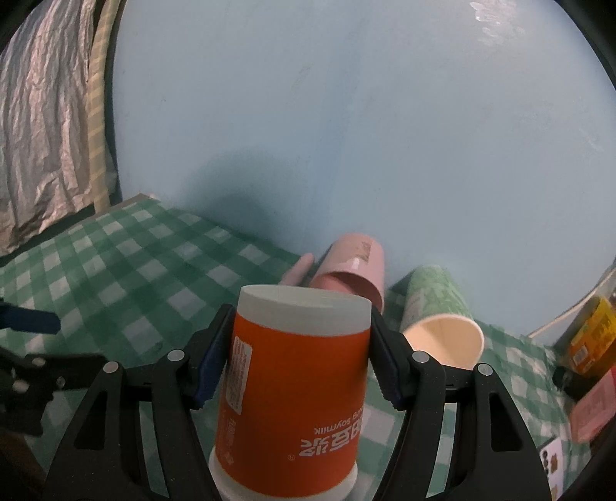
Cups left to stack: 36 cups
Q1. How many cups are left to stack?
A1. There are 36 cups left to stack.

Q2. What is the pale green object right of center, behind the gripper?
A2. It is a cup lying on its side with its open end facing the camera.

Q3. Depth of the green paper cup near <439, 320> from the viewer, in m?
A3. 0.158

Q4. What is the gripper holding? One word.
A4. Cup

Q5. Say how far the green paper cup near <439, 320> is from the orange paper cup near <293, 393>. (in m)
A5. 0.142

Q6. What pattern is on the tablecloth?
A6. It has a green and white checked pattern.

